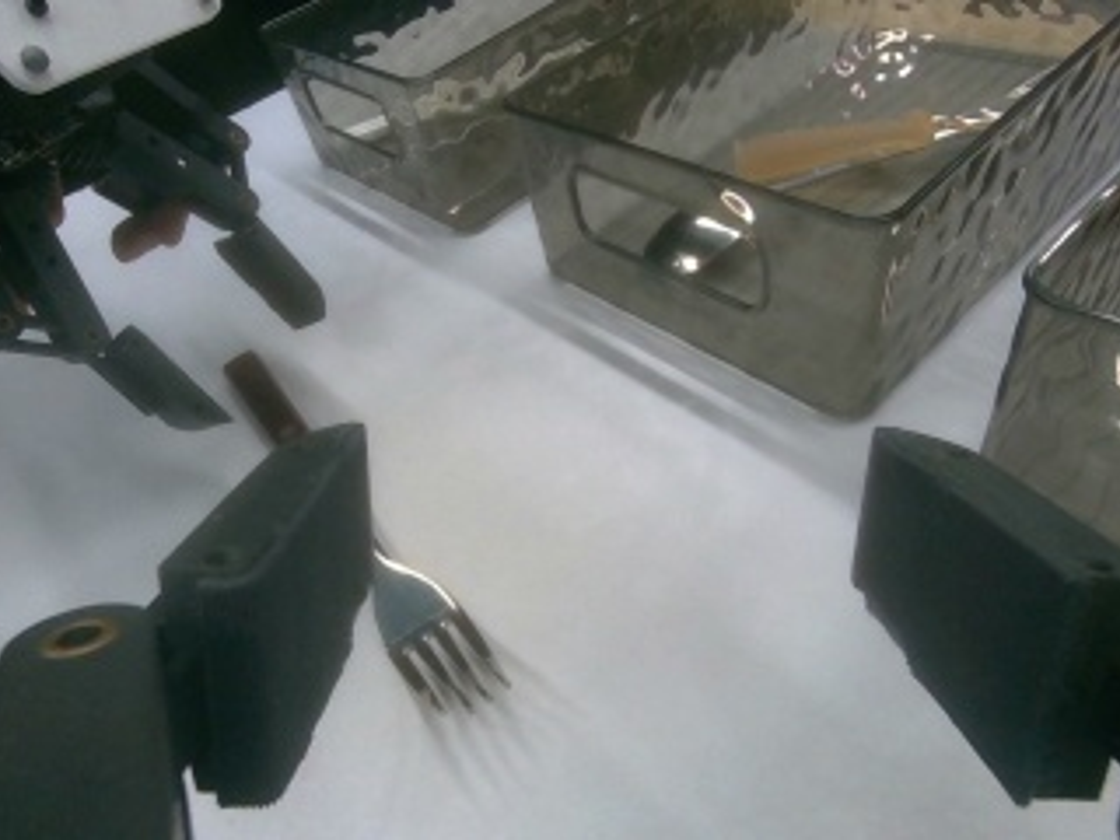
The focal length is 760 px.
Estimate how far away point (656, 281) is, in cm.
26.9
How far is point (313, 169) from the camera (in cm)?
44.2
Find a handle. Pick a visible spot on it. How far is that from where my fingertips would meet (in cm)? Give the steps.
Where the fingertips would meet: at (605, 465), depth ≈ 11.2 cm
Handle: at (778, 155), depth ≈ 32.0 cm
Forward = object depth - fingertip depth = 32.0 - 11.2 = 20.8 cm
Right of the fingertips ≈ 9.0 cm
Down from the fingertips ≈ -11.8 cm
Distance = sqrt(forward^2 + right^2 + down^2) = sqrt(20.8^2 + 9.0^2 + (-11.8)^2) = 25.6 cm
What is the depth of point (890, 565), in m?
0.094
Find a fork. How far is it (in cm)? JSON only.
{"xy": [425, 621], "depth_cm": 22.1}
